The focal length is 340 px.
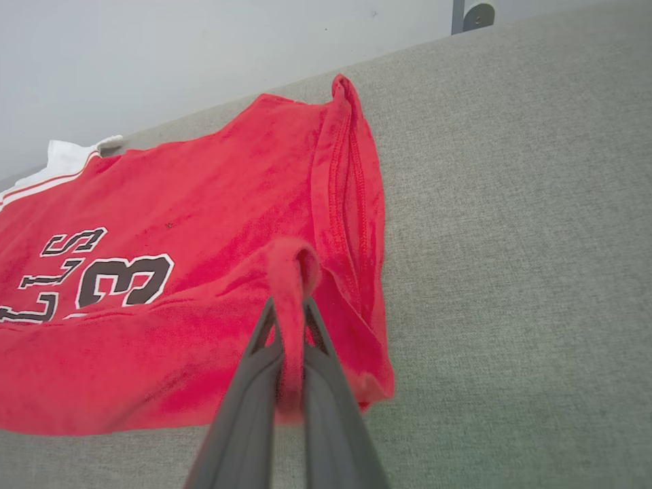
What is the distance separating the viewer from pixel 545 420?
15.1 cm

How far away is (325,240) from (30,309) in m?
0.227

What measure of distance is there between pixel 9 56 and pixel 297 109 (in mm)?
503

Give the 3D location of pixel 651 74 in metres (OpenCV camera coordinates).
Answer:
(0.227, -0.119, 0.244)

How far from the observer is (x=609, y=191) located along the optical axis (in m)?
0.199

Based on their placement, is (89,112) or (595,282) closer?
(595,282)

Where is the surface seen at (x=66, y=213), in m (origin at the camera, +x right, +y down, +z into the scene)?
(-0.243, -0.029, 0.284)

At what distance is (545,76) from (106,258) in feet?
1.167

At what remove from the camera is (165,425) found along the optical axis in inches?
6.81

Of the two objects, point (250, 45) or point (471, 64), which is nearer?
point (471, 64)

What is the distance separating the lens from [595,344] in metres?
0.161

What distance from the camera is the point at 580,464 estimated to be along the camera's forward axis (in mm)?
141

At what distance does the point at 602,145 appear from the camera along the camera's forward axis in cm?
21.7

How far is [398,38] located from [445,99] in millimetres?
276

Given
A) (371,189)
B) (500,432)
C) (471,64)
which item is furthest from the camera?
(471,64)

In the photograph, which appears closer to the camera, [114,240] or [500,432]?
[500,432]

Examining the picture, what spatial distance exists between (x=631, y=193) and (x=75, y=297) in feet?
1.158

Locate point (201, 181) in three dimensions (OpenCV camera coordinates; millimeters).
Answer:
(-99, -50, 256)

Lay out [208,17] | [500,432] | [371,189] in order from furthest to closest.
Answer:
1. [208,17]
2. [371,189]
3. [500,432]

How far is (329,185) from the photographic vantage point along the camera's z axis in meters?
0.218

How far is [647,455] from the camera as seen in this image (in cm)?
13.8

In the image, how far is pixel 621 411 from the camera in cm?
14.7

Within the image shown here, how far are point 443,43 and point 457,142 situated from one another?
14.1 cm
